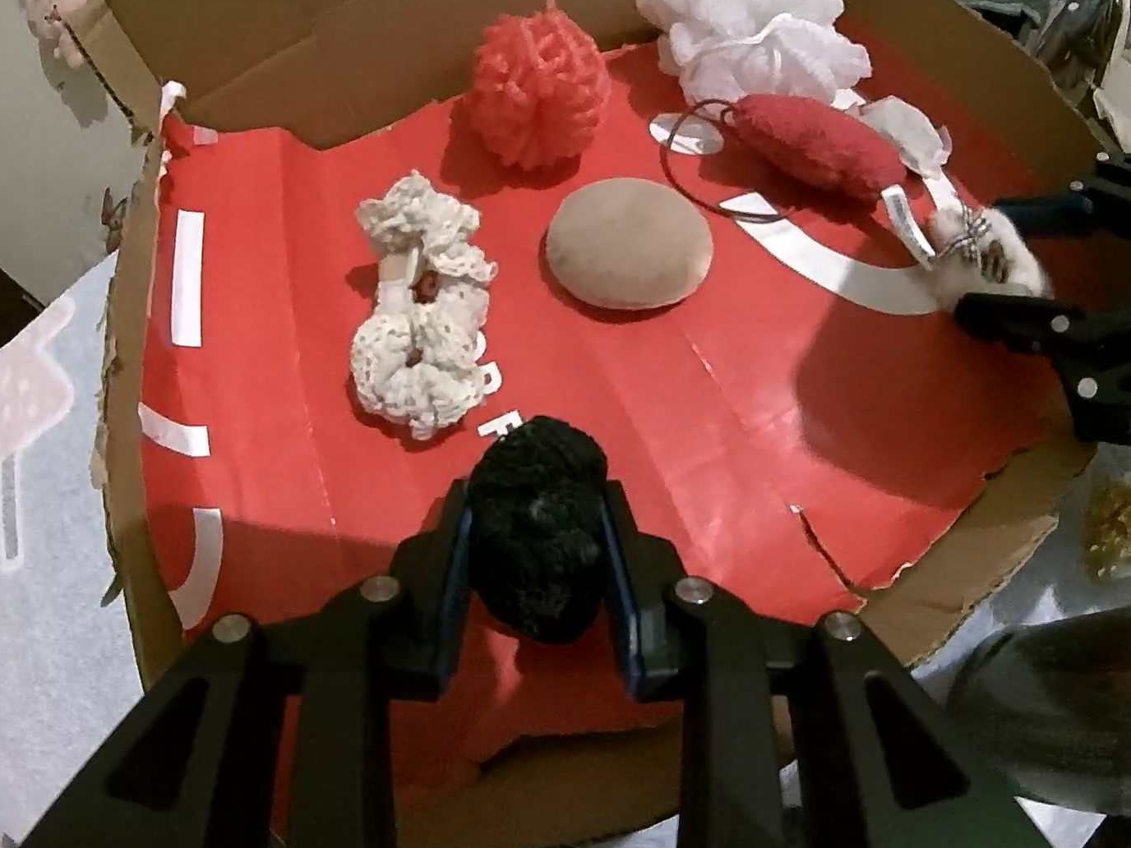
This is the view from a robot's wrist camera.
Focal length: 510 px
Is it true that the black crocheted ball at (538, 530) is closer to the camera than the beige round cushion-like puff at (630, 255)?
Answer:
yes
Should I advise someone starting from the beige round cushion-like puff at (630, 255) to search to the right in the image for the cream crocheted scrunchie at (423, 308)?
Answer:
no
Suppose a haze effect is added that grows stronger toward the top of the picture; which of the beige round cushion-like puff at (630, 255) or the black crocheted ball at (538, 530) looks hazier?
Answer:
the beige round cushion-like puff
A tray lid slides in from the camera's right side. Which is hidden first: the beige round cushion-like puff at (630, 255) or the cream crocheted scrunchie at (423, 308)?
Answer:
the beige round cushion-like puff
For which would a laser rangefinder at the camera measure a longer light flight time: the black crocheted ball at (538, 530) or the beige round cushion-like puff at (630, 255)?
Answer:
the beige round cushion-like puff
